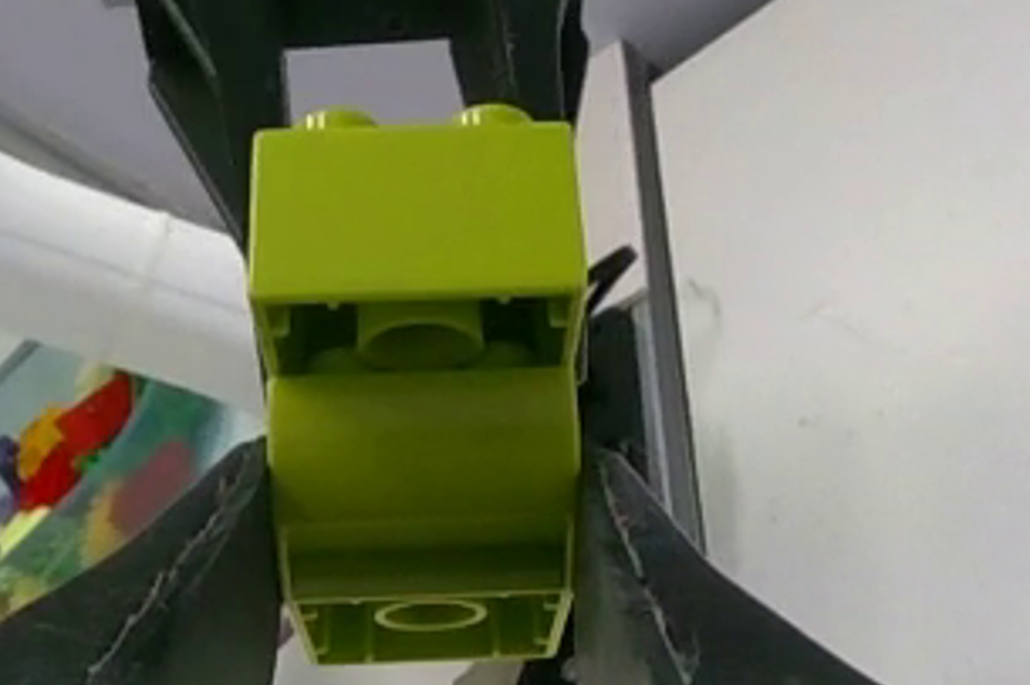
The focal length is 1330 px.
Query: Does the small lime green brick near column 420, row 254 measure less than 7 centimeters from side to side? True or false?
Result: True.
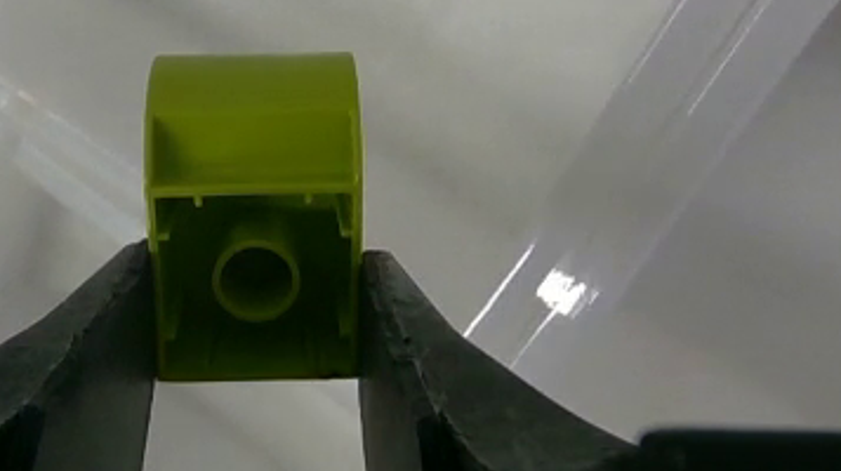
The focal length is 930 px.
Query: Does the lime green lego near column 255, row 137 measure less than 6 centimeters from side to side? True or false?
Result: True.
